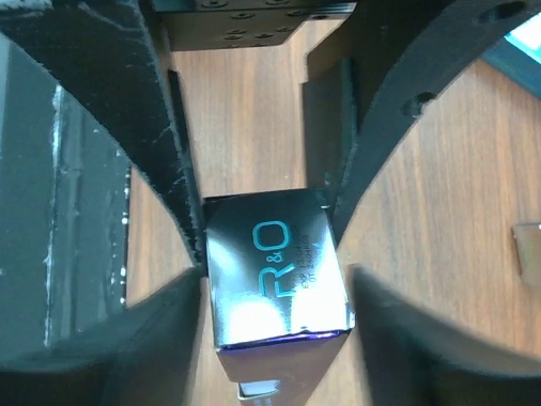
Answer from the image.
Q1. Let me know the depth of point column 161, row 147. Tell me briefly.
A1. In this image, the depth of point column 161, row 147 is roughly 10.0 cm.

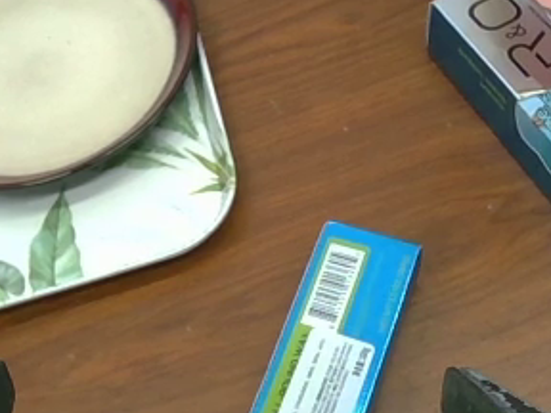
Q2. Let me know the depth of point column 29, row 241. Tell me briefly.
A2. In this image, the depth of point column 29, row 241 is roughly 42.5 cm.

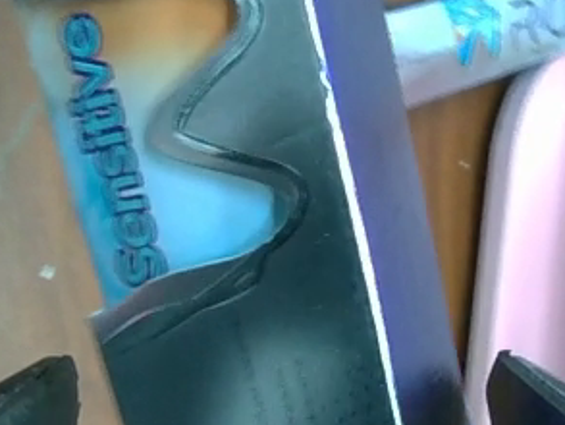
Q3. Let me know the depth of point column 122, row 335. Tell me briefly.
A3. In this image, the depth of point column 122, row 335 is roughly 11.4 cm.

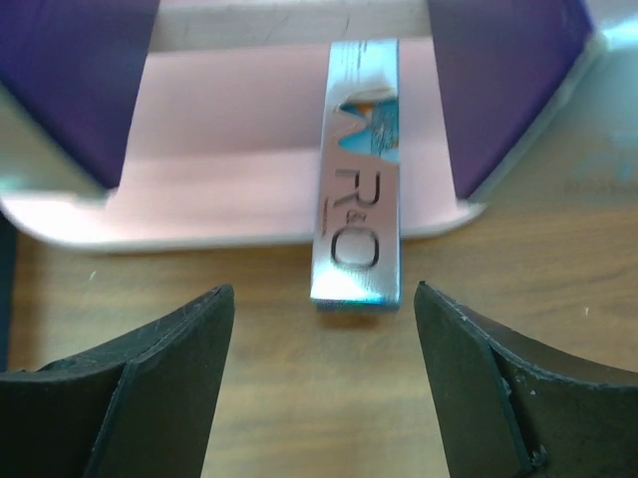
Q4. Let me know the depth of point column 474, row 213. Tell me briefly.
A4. In this image, the depth of point column 474, row 213 is roughly 26.5 cm.

